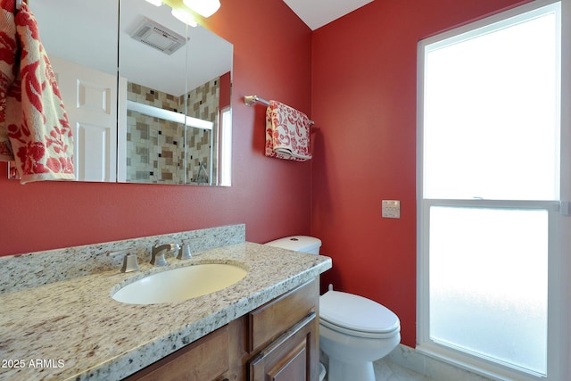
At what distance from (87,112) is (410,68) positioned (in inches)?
66.5

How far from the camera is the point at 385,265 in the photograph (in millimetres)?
1554

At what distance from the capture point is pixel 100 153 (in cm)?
82

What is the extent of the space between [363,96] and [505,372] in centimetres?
177

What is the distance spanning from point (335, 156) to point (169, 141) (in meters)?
1.17

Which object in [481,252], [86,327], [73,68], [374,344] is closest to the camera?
[86,327]

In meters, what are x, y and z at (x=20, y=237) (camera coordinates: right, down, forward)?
(-0.77, 0.14, 0.68)

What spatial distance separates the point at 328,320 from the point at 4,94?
138 cm

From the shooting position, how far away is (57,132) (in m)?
0.61

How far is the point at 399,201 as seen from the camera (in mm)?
1503

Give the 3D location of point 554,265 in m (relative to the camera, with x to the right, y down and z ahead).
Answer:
(1.30, 0.36, 1.13)

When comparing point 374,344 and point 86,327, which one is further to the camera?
point 374,344

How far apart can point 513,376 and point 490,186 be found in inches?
39.0

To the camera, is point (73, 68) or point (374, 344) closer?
point (73, 68)

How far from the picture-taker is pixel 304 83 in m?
1.84

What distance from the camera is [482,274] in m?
1.32

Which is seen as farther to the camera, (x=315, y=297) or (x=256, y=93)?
(x=256, y=93)

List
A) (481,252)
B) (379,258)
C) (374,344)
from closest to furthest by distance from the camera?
1. (374,344)
2. (481,252)
3. (379,258)

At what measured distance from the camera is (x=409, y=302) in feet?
4.82

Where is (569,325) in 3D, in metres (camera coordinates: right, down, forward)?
(1.32, 0.63, 1.09)

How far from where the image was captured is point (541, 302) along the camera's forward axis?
3.83 ft

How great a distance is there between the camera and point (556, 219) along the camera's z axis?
113cm

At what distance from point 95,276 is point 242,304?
1.75 ft
